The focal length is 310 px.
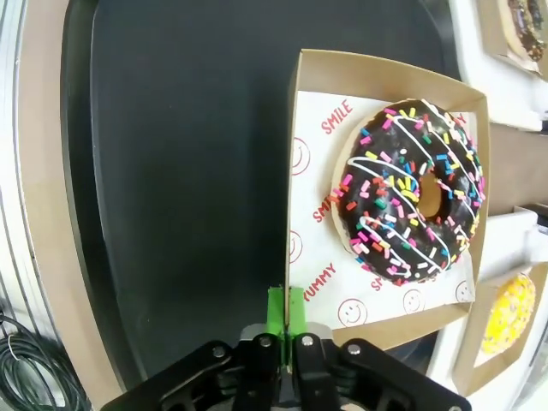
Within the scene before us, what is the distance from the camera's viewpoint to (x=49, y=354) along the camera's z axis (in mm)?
305

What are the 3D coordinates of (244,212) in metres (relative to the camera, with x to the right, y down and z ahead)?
(-0.014, -0.001, 0.170)

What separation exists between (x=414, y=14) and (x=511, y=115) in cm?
11.8

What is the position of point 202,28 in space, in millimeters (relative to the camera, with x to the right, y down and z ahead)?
(-36, -101, 146)

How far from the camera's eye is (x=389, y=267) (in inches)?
5.58

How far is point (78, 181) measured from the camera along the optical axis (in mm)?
154

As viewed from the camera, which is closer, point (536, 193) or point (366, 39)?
point (366, 39)

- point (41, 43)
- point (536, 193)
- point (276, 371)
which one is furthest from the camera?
point (536, 193)

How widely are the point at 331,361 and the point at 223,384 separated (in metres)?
0.036

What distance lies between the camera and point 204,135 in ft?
0.522

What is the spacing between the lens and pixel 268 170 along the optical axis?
0.548 feet

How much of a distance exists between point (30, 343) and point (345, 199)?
15.62 inches

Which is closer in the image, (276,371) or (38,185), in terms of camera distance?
(276,371)

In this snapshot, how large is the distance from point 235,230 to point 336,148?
0.070 m

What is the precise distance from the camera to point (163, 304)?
17.6 centimetres

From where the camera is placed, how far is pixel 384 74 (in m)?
0.133

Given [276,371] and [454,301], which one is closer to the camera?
[276,371]

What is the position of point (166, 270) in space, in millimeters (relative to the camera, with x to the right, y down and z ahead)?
(-59, 32, 172)

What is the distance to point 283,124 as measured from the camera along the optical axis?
0.162 m

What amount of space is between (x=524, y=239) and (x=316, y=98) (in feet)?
0.840

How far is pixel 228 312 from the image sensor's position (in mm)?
182

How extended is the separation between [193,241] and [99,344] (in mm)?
105

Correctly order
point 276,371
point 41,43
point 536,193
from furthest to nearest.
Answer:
point 536,193, point 41,43, point 276,371
